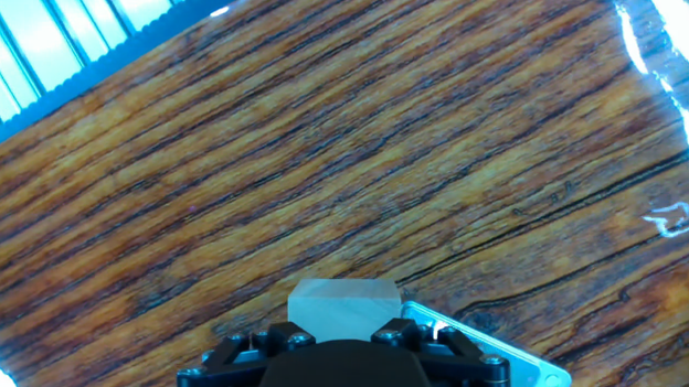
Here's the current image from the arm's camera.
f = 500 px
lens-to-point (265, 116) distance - 349 millimeters
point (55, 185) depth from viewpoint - 358 millimeters
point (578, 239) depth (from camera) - 341 millimeters
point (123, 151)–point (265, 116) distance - 104 millimeters
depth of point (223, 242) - 353 millimeters
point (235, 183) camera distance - 351 millimeters
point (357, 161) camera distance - 347 millimeters
